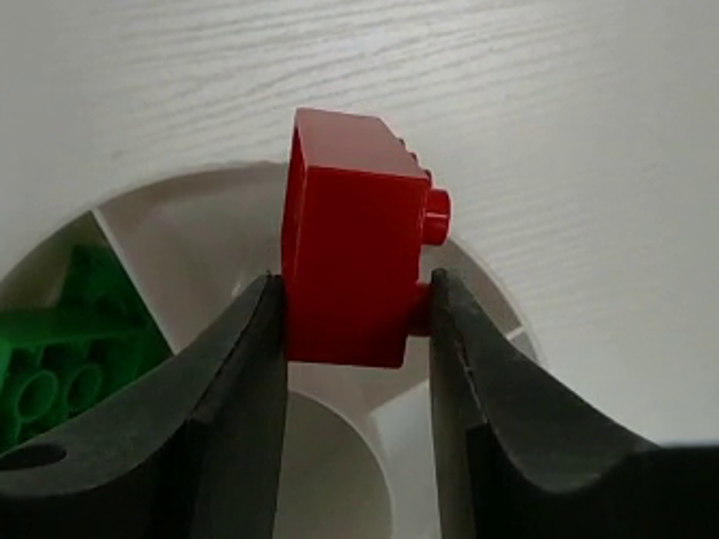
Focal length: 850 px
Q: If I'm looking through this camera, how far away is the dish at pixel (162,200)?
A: About 196 mm
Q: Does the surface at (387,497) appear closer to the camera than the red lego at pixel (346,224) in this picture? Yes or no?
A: No
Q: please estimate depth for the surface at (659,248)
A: About 303 mm
